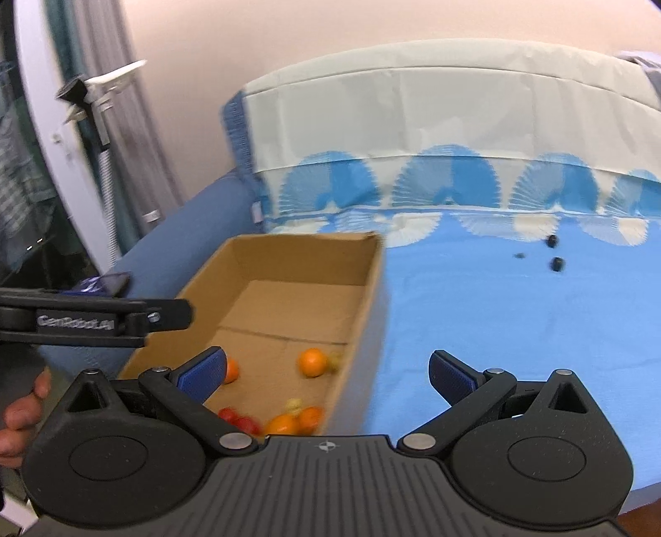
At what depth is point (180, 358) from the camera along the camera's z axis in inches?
16.73

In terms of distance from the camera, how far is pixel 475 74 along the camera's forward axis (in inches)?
21.97

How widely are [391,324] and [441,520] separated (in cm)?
46.7

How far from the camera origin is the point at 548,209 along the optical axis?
63.1 centimetres

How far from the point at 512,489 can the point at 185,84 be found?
1.210m

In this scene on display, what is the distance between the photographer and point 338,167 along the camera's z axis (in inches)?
29.19

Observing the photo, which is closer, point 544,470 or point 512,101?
point 544,470

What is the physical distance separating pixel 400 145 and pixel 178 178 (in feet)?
2.908

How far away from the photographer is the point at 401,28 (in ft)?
2.129

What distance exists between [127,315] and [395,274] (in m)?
0.514

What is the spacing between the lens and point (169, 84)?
0.880 metres

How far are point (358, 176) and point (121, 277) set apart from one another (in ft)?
1.850

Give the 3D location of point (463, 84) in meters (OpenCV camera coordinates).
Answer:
(0.304, -0.423, 0.578)

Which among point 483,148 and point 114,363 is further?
point 483,148

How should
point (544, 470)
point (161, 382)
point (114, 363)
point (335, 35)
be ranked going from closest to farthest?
point (544, 470)
point (161, 382)
point (114, 363)
point (335, 35)

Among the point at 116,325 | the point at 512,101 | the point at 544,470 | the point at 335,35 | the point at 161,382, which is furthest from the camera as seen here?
the point at 335,35

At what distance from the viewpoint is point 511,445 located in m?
0.049

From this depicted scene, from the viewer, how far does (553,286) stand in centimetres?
45.7

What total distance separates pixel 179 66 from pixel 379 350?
1.097 m

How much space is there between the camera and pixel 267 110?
72.4cm

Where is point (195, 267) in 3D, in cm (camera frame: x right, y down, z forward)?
(-25.9, -0.4, 56.2)

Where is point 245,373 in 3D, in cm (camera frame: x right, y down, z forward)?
(-12.5, 15.4, 42.7)

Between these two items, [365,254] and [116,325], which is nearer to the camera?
[116,325]
